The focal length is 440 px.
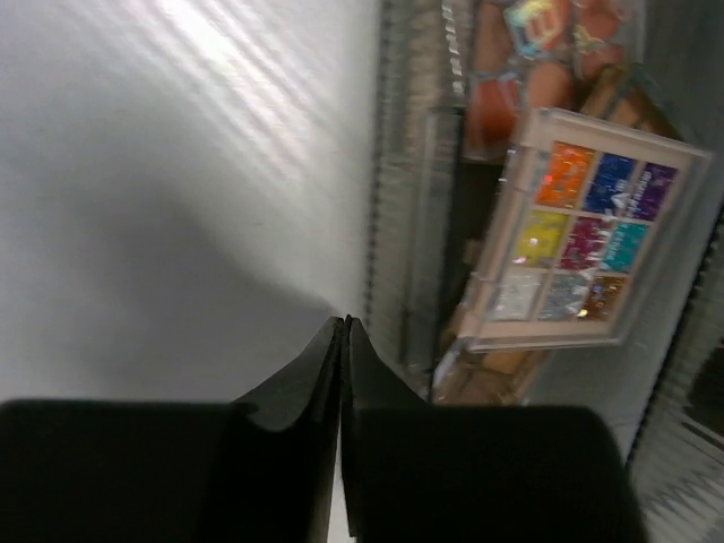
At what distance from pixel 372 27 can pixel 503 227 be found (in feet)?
0.247

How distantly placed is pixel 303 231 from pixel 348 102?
4.5 centimetres

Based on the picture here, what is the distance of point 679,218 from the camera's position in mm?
150

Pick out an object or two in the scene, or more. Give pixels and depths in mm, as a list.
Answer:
- pink-framed palette [578,232]: 136 mm

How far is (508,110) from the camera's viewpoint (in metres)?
0.136

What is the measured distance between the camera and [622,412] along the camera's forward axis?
168 mm

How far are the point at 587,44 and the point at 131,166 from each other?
0.469ft

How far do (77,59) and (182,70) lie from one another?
0.025 metres

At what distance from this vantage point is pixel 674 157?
0.138m

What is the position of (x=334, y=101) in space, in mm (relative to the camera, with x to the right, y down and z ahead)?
(-9, -57, 141)

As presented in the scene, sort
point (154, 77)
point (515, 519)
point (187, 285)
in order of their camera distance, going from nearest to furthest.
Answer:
point (515, 519) → point (154, 77) → point (187, 285)

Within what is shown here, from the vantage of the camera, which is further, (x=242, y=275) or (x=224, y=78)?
(x=242, y=275)

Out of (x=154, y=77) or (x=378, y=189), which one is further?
(x=378, y=189)

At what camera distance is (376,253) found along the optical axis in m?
0.165

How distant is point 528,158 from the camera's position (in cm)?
11.8

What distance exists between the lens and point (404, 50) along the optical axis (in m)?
0.144

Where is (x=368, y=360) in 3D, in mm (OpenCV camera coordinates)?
(1, 19, 104)

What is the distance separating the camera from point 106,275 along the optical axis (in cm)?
13.3
